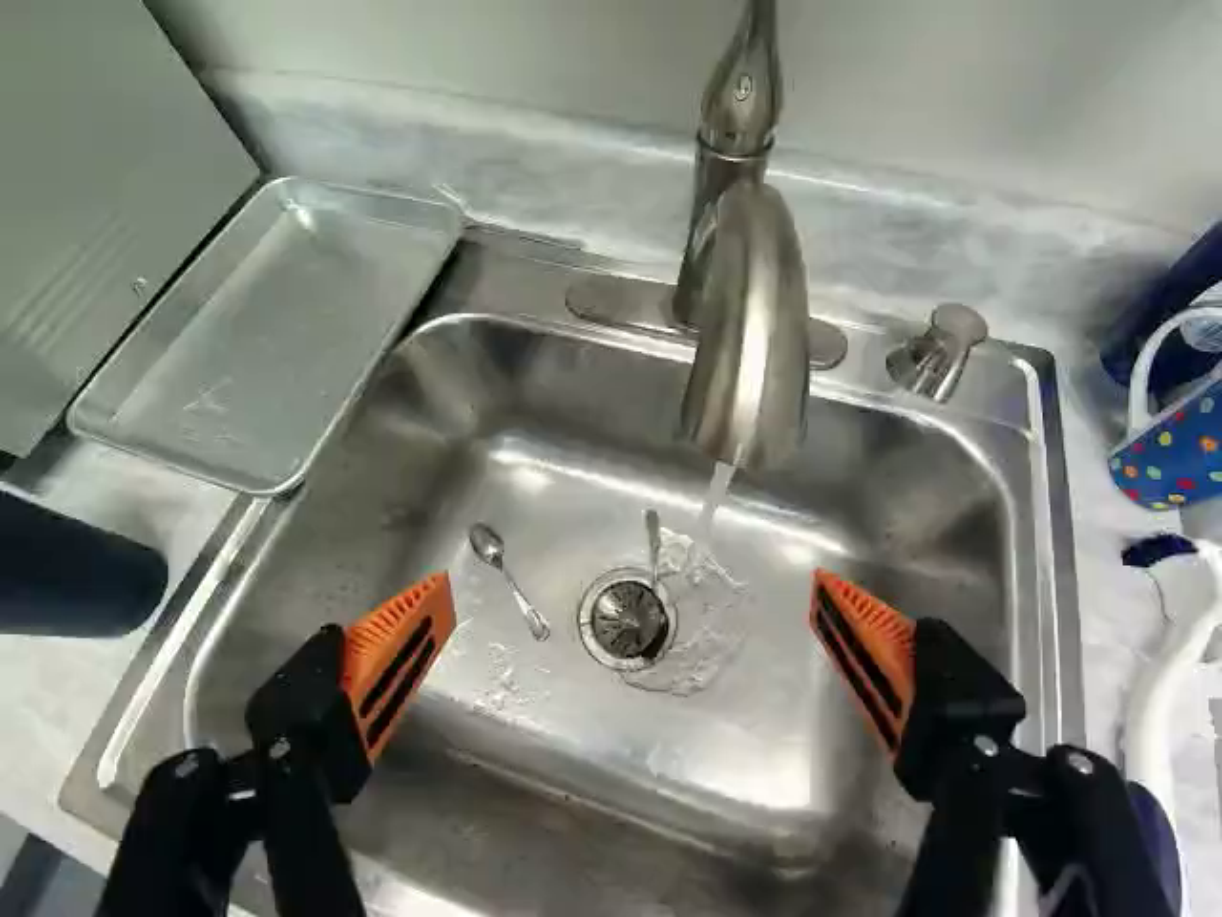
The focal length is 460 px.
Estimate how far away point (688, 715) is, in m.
0.489
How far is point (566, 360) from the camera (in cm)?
44.7
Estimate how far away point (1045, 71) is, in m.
0.286
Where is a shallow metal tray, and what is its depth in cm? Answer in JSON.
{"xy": [243, 367], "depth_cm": 40.9}
